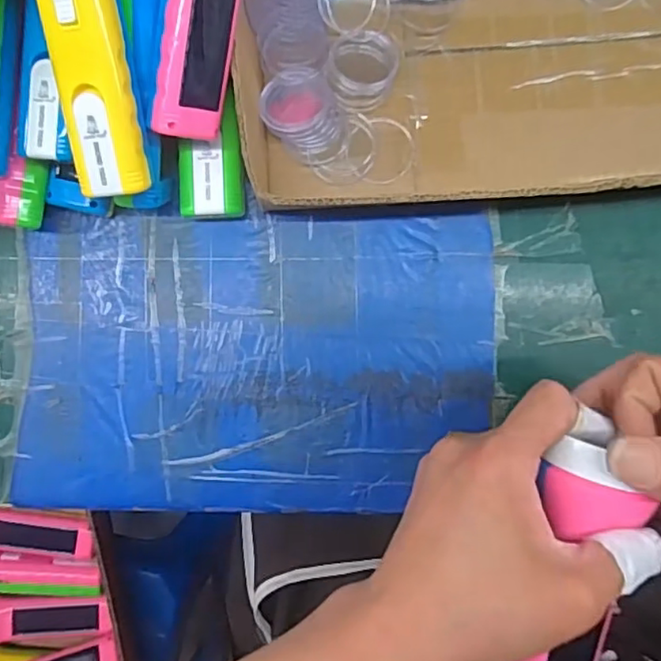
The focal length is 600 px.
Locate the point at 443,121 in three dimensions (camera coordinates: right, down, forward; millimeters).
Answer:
(76, -142, 402)

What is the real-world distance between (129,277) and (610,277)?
32.3 centimetres

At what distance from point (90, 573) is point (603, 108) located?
658mm

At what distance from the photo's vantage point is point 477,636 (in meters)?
0.252

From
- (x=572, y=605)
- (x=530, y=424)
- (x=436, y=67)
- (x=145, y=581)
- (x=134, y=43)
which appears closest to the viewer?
(x=572, y=605)

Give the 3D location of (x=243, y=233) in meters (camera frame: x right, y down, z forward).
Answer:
(-0.060, -0.067, 0.405)

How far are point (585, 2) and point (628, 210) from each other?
5.64 inches

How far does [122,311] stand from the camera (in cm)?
40.6

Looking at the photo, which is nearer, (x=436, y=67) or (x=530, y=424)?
(x=530, y=424)

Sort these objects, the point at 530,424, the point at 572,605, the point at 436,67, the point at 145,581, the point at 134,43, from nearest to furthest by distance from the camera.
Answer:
the point at 572,605
the point at 530,424
the point at 134,43
the point at 436,67
the point at 145,581

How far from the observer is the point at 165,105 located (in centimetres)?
32.4

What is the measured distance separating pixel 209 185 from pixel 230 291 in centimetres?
7.5

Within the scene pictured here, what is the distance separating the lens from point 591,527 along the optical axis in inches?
11.09

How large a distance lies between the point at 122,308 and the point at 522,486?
0.275 m

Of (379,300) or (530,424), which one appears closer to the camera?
(530,424)

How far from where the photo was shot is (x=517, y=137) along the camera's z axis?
407 millimetres

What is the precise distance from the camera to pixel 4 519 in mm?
649

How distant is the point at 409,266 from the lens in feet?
1.341

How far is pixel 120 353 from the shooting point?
40.7 centimetres

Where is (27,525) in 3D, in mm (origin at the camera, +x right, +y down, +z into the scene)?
(-330, 211, 653)

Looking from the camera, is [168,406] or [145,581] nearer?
[168,406]

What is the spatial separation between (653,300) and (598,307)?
0.036 meters

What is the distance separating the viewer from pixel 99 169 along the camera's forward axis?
1.071ft
